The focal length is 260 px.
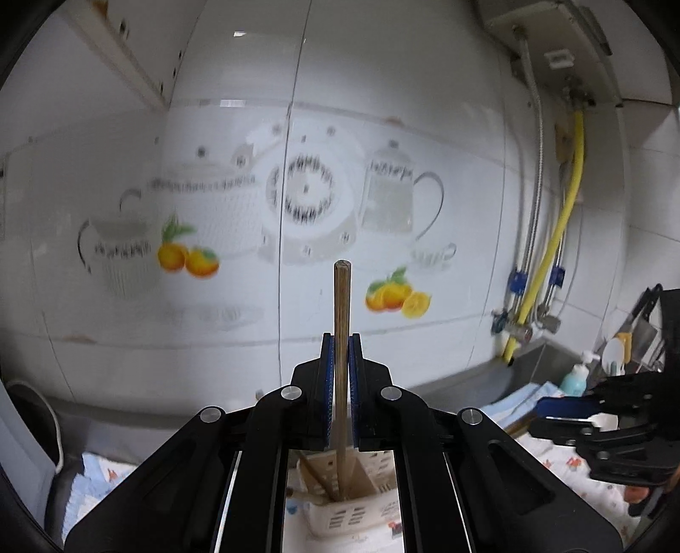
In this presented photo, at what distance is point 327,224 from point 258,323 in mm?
126

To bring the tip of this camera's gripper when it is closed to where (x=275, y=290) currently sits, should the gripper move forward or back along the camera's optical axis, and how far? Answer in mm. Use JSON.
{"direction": "forward", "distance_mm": 131}

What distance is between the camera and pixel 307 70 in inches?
8.16

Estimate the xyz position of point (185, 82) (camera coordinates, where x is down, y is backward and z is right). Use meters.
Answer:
(-0.187, -0.167, -0.153)

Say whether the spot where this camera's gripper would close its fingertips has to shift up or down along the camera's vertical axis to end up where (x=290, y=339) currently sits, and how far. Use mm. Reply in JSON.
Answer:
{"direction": "down", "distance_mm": 37}

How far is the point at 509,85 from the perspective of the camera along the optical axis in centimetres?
30.0

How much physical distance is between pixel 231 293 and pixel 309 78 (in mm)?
234

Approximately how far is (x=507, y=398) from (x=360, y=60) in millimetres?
688

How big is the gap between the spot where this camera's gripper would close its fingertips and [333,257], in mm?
154

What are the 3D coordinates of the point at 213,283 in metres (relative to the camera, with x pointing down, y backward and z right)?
(0.008, -0.236, -0.127)

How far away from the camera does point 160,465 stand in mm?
42

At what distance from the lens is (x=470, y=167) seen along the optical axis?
1.013 feet

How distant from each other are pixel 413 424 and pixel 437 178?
0.978ft

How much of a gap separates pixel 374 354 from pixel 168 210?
0.965 ft

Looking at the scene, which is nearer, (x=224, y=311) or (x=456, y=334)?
(x=224, y=311)

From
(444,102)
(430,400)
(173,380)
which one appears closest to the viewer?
(173,380)

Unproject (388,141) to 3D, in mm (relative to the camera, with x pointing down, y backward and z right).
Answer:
(-148, -259, 51)

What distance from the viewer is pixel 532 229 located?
336 mm

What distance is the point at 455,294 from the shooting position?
356 mm

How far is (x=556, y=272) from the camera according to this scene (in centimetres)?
40.0

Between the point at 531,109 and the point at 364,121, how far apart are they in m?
0.389

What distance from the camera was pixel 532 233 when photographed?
33.8cm

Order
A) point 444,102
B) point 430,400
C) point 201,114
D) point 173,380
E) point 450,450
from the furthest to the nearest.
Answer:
point 430,400
point 444,102
point 173,380
point 201,114
point 450,450

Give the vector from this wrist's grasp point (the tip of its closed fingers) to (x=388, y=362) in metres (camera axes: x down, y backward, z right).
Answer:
(0.086, -0.215, 0.064)

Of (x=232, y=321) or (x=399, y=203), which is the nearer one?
(x=232, y=321)

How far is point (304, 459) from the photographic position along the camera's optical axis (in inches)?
7.97

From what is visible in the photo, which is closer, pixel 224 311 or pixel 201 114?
pixel 201 114
